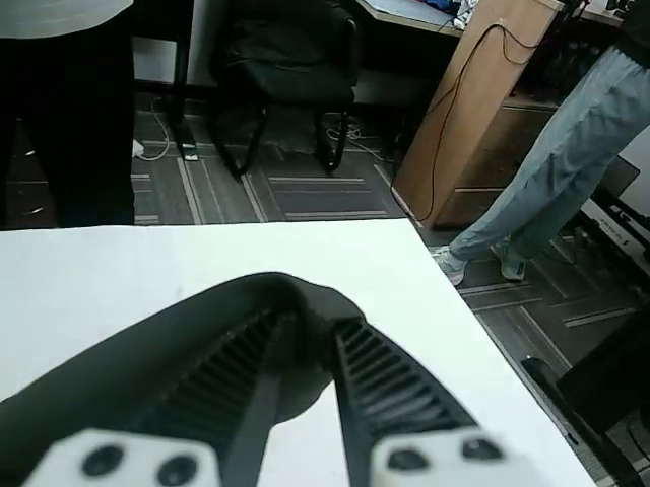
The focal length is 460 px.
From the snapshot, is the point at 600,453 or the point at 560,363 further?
the point at 560,363

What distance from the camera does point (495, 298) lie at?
5.715ft

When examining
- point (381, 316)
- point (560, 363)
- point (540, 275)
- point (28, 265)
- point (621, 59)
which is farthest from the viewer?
point (540, 275)

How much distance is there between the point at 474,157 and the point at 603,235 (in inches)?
39.05

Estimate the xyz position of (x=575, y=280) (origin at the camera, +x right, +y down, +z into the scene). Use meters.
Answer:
(1.036, 0.158, 1.979)

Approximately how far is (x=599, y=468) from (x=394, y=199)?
1152 millimetres

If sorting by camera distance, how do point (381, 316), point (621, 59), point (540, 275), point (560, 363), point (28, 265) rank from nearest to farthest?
point (28, 265)
point (381, 316)
point (621, 59)
point (560, 363)
point (540, 275)

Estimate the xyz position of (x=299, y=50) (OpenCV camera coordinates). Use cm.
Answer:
(-13.3, -72.7, 172.3)

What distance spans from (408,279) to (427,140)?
1.388 metres

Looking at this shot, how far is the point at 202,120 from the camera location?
6.354ft

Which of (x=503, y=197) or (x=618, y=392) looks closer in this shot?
(x=618, y=392)

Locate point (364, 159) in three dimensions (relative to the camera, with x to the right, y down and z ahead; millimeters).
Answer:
(134, -382, 2072)

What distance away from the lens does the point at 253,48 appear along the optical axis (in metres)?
1.661

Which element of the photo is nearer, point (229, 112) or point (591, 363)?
point (591, 363)

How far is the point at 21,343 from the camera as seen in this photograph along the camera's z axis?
0.391 metres

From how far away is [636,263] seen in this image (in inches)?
82.82

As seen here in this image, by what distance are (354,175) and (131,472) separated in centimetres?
192.3

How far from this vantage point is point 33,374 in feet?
1.242

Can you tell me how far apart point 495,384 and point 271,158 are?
1.518 metres

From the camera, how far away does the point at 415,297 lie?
57.0cm

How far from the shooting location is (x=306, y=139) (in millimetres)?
1971

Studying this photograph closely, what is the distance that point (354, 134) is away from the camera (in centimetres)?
221.1

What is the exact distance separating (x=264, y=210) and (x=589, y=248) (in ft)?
5.209
